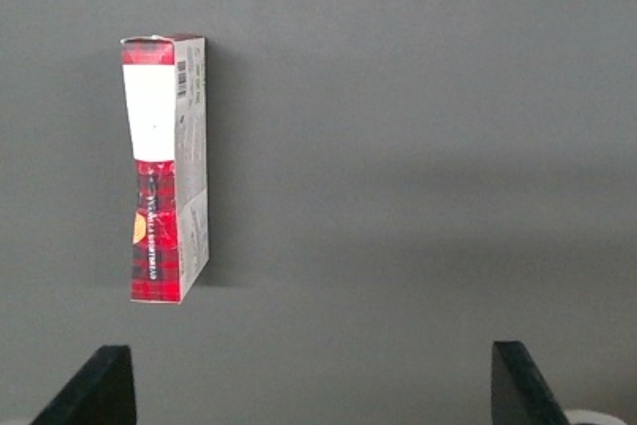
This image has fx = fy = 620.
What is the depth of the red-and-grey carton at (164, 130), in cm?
47.8
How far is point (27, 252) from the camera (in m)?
0.55
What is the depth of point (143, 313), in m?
0.57
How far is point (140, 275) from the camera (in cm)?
47.4
